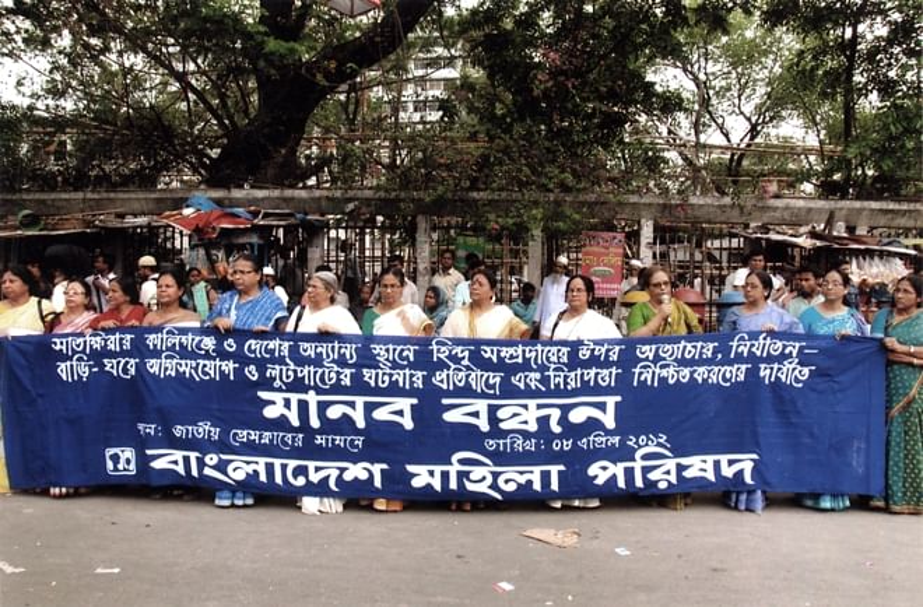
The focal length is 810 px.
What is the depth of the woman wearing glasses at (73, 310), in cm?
539.8
